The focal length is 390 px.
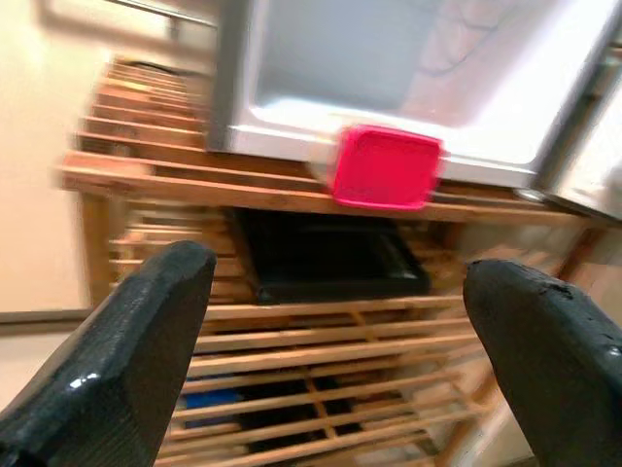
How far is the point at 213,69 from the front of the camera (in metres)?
0.295

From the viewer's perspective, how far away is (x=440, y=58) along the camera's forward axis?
0.569m

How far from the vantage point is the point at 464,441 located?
74.7cm

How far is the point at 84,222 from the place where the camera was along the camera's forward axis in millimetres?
266

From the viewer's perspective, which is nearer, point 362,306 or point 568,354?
point 568,354

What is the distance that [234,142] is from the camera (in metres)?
0.323

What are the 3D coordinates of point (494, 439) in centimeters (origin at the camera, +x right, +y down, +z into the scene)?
(33.7, 38.6, 71.6)

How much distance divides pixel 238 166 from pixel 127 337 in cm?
28.6

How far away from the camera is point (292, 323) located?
1.519 feet

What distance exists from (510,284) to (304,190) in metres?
0.239

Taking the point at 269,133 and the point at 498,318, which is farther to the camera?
the point at 269,133

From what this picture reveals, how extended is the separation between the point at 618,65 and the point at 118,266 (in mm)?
519

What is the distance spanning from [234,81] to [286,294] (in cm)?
23.7

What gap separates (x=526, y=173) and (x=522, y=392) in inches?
17.45

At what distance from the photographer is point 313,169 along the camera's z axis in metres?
0.343

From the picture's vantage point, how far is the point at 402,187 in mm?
310

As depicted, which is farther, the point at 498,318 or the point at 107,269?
the point at 107,269

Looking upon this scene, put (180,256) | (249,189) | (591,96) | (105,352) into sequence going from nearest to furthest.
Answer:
(105,352)
(180,256)
(249,189)
(591,96)

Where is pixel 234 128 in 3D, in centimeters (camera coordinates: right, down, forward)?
(-6.2, -8.2, 31.8)

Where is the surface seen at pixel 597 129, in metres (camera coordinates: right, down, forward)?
(0.302, -0.105, 0.411)

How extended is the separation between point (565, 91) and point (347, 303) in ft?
1.133

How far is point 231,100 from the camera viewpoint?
1.008 feet

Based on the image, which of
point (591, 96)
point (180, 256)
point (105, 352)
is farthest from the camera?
point (591, 96)
